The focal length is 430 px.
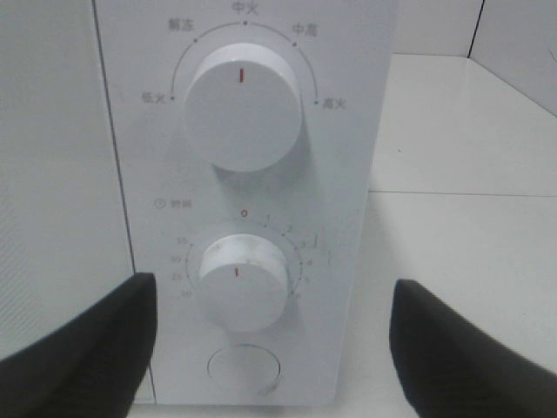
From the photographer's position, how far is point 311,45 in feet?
0.425

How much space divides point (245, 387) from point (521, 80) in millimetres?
669

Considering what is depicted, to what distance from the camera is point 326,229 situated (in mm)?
161

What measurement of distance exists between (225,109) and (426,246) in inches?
9.95

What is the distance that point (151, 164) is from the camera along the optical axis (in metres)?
0.146

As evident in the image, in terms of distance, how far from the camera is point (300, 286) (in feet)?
0.564

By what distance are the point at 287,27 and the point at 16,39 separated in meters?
0.078

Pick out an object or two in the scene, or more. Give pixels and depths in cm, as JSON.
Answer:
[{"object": "round button", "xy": [244, 368], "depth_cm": 19.3}]

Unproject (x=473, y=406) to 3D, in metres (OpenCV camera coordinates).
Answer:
(0.036, 0.039, 0.081)

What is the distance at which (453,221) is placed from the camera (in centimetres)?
36.2

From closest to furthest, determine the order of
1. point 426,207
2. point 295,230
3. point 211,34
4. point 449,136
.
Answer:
point 211,34 < point 295,230 < point 426,207 < point 449,136

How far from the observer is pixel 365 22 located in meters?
0.128

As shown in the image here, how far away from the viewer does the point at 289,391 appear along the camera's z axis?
0.664 feet

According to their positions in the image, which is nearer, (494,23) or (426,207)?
(426,207)

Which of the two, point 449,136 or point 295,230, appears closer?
point 295,230

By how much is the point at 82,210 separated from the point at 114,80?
4.9 centimetres

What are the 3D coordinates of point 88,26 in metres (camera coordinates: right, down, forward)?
(-0.054, -0.047, 0.125)

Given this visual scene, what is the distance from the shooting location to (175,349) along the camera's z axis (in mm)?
185
